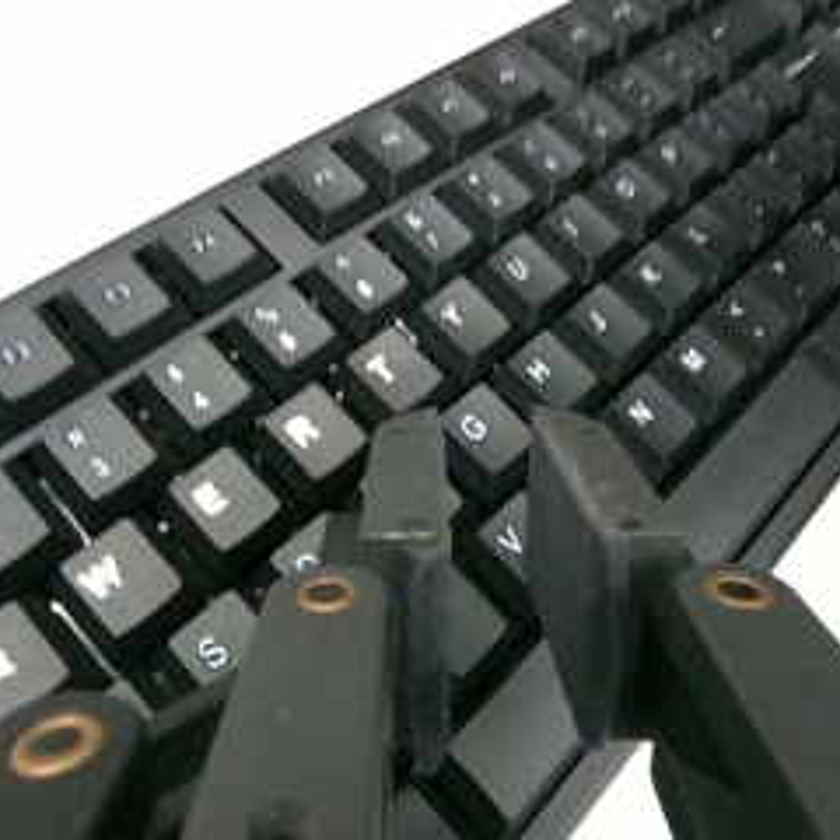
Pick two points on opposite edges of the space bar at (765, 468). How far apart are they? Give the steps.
Real size ≈ 1.5 cm
Endpoints: (728, 435), (788, 489)
Size in pixels = sqrt((788 - 728)^2 + (489 - 435)^2) = 81 px
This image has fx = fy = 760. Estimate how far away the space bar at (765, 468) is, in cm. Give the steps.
Depth = focal length * real size / size in pixels = 760 * 1.5 / 81 = 14.1 cm
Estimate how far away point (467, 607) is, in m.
0.12
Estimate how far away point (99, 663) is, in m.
0.11
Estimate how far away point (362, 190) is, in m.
0.15
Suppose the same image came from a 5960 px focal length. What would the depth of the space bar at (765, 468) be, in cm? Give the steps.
Depth = focal length * real size / size in pixels = 5960 * 1.5 / 81 = 110.4 cm
